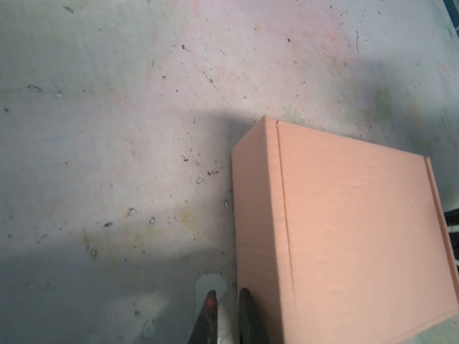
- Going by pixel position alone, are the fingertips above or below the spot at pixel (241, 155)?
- Below.
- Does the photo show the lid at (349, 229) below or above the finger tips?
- Above.
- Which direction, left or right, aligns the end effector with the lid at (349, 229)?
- Right.
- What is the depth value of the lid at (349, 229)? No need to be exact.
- 108 millimeters.
